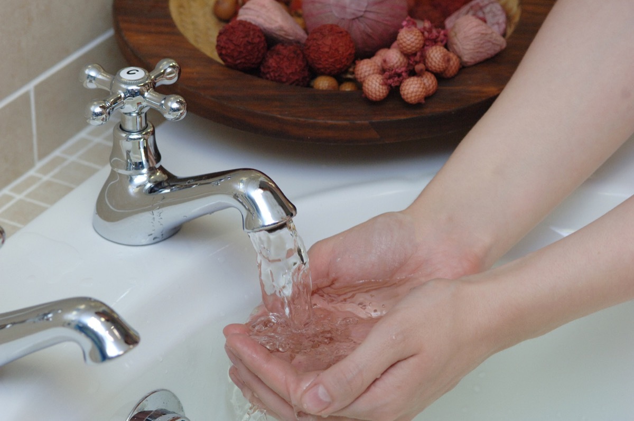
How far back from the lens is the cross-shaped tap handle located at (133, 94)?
The depth is 24.8 inches.
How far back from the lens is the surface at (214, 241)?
The depth is 28.6 inches.
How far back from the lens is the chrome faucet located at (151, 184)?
The depth is 26.1 inches.
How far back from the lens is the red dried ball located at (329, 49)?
The depth is 30.8 inches.
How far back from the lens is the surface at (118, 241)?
The depth is 27.7 inches.
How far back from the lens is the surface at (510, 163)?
The depth is 29.2 inches.
